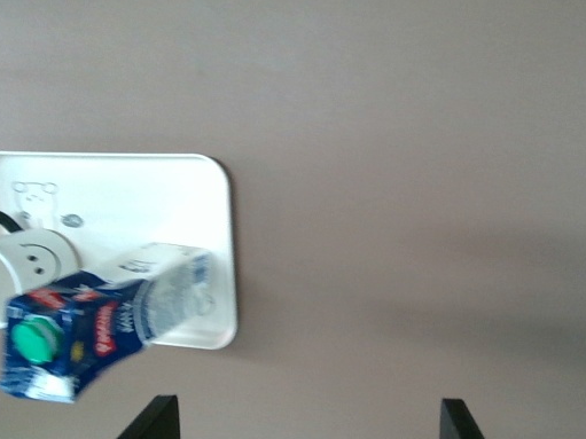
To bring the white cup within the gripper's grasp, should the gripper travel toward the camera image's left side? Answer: Yes
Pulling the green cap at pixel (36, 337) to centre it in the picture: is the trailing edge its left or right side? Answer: Left
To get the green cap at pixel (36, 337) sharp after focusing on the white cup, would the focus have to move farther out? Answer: No
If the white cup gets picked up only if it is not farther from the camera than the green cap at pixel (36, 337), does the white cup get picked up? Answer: No
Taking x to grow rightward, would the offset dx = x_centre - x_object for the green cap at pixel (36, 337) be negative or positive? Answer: Positive
